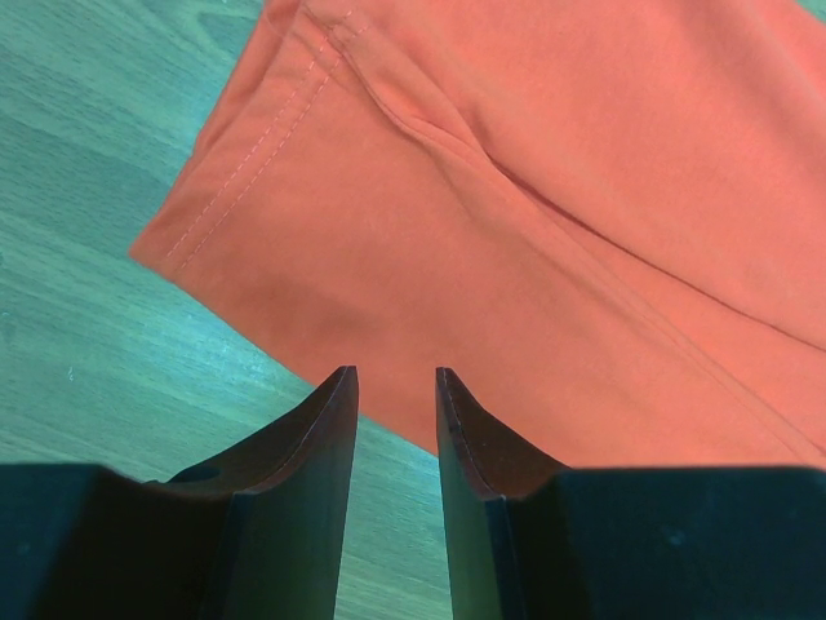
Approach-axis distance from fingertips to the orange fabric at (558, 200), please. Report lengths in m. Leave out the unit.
0.077
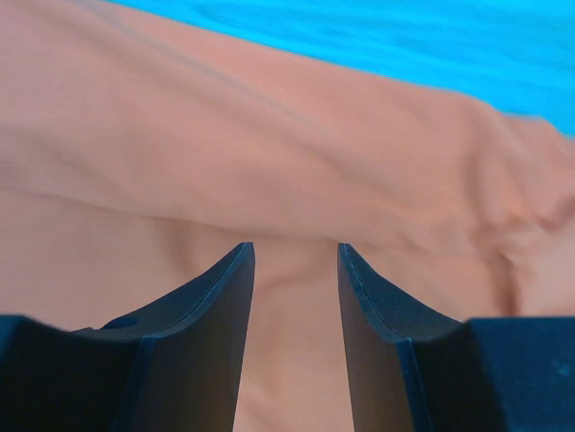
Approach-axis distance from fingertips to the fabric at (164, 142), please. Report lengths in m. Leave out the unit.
0.081
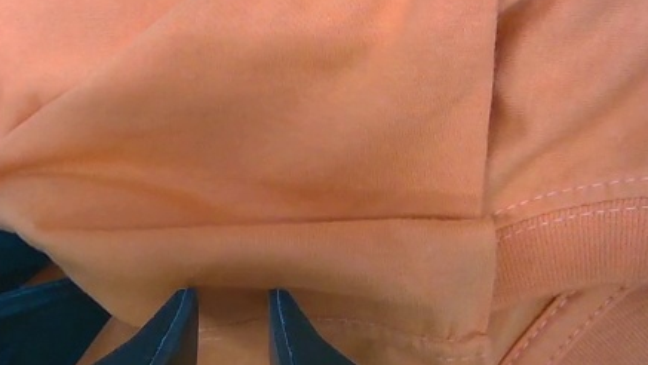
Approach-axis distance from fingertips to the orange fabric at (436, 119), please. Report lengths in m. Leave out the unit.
0.028
